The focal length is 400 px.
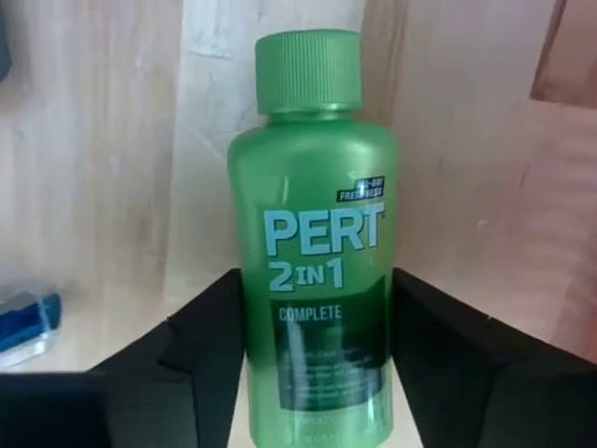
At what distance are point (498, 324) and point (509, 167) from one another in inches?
1.96

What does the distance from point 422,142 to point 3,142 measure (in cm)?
11.1

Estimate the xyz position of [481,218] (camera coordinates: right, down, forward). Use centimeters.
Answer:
(4.9, -0.2, 11.0)

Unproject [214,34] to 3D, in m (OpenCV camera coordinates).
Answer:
(-0.021, -0.046, 0.098)

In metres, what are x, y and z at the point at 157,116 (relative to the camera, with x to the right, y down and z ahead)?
(-0.037, -0.028, 0.103)

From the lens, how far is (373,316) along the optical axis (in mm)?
89

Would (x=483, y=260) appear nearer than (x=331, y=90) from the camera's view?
No

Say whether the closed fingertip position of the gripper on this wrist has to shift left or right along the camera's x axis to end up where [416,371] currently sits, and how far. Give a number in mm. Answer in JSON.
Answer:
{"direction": "right", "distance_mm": 18}

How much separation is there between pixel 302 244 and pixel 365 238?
0.042 ft

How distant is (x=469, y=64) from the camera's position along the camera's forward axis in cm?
10.0

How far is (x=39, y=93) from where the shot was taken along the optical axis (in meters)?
0.102

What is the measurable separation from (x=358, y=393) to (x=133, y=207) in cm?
7.5

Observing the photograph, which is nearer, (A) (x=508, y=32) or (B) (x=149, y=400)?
(B) (x=149, y=400)

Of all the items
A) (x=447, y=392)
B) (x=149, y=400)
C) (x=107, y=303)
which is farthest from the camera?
(x=107, y=303)

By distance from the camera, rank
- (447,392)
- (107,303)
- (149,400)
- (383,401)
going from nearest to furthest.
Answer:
1. (149,400)
2. (447,392)
3. (383,401)
4. (107,303)

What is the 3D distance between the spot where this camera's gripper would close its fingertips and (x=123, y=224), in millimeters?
58

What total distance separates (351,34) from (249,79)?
0.097ft

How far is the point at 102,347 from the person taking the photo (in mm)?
122

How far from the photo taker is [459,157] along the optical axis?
10.6cm

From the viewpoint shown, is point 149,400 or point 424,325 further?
point 424,325

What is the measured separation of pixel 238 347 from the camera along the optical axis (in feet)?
0.292

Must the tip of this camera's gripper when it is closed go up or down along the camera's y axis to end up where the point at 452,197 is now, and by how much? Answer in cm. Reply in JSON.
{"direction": "up", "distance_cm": 2.6}

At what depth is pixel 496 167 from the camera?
0.106 metres

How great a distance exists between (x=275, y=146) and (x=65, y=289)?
82mm

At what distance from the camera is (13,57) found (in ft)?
0.327

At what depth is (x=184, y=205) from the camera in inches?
4.32

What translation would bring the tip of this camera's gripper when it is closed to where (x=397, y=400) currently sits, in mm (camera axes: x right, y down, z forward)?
(24, 36, 17)
